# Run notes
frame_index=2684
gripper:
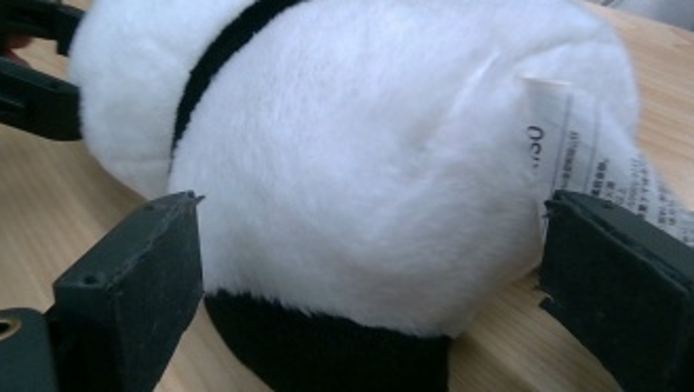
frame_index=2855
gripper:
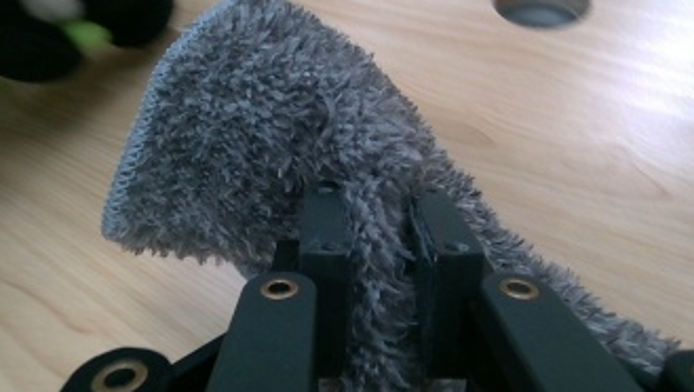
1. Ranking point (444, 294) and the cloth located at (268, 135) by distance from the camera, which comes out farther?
The cloth located at (268, 135) is the farther one.
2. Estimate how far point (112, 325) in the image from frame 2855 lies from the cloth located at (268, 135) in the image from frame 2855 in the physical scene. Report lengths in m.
Estimated: 0.121 m.
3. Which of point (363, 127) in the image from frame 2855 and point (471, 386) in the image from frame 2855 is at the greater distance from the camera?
That's point (363, 127) in the image from frame 2855.
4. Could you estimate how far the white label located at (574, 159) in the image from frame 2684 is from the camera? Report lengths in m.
About 0.114 m.
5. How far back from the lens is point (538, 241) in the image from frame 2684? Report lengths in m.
0.125 m.
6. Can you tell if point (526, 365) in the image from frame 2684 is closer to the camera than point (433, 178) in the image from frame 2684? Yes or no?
no
